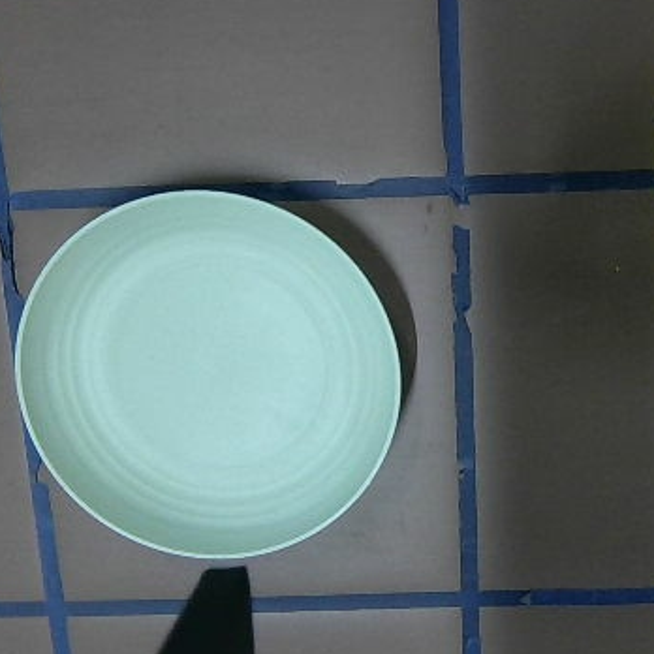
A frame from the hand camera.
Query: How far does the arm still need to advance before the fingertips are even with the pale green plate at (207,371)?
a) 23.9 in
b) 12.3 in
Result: b
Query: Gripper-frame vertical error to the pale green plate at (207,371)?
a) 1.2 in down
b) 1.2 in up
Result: a
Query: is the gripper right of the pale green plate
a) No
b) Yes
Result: b
